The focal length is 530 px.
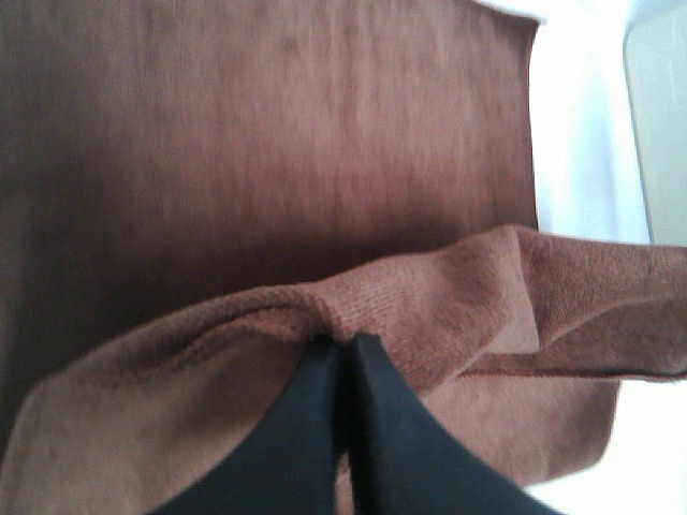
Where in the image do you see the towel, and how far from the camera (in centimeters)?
(267, 161), 24.1 centimeters

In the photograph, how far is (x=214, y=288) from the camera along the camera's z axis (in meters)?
0.216

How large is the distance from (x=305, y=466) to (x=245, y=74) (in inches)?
7.90

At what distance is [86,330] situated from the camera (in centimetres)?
18.5

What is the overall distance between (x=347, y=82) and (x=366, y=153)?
38 mm

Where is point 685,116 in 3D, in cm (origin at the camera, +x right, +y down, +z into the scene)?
(29.3, -10.0, 45.6)

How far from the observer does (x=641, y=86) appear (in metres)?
0.481

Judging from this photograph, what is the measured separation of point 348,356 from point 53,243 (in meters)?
0.125

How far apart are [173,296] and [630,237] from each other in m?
0.406

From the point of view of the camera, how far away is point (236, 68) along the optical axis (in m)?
0.236

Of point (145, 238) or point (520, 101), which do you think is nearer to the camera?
point (145, 238)

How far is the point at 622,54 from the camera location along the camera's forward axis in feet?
1.563

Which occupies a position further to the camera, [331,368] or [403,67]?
[403,67]

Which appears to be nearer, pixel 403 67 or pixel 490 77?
pixel 403 67

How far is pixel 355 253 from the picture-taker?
0.264m

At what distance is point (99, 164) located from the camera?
194 millimetres

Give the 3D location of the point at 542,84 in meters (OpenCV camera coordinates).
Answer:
(0.147, -0.110, 0.391)

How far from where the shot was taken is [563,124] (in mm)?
404
